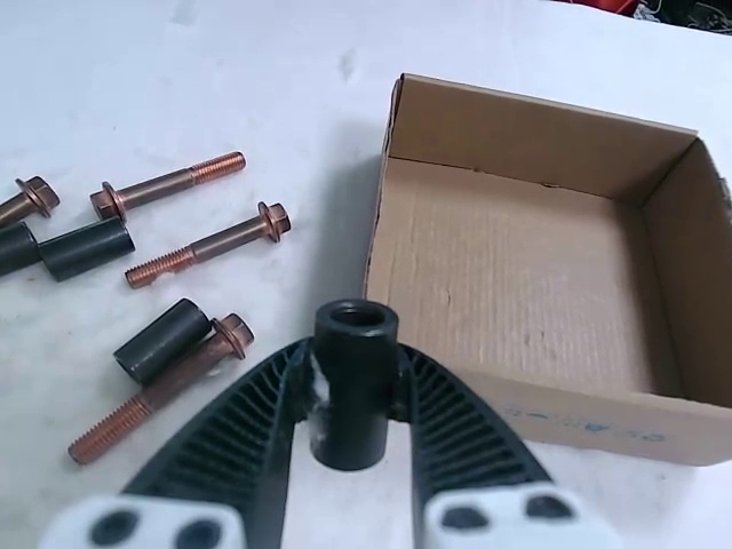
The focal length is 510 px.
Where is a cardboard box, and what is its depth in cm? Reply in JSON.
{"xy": [538, 119], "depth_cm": 24.5}
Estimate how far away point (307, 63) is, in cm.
31.4
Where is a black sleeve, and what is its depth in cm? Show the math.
Position in the image: (355, 388)
Edges: (353, 470), (360, 299)
Apparent size = sqrt((360 - 353)^2 + (470 - 299)^2) = 171 px
Physical size ≈ 4.1 cm
Distance = focal length * physical size / apparent size = 510 * 4.1 / 171 = 12.2 cm
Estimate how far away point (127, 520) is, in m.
0.07
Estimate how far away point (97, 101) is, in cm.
27.8
